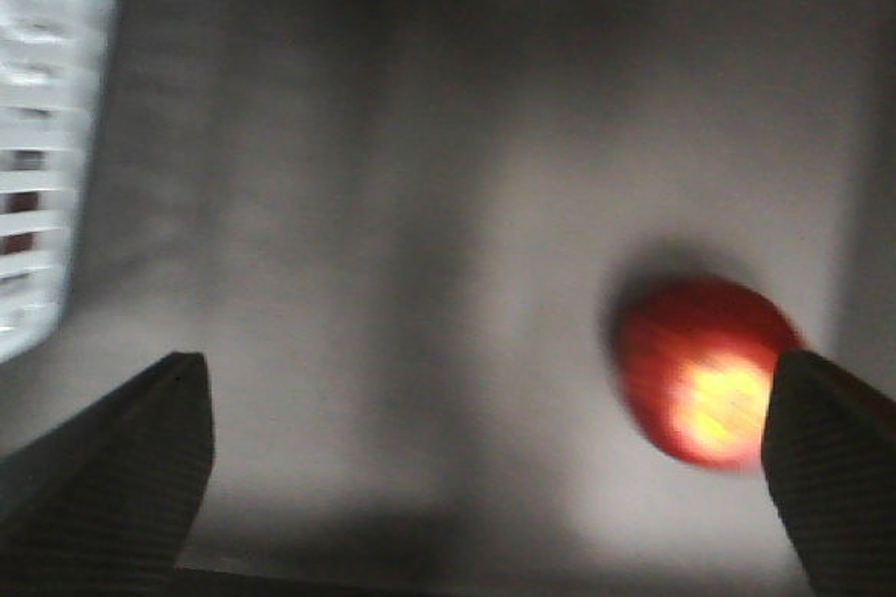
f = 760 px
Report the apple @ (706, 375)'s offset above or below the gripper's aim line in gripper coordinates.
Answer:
80 mm down
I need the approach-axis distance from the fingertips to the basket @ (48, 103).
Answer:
Approx. 180 mm
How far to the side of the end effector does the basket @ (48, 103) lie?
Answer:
162 mm left
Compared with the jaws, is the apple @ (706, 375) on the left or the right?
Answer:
Right
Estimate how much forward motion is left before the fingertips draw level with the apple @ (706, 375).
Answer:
Approx. 135 mm
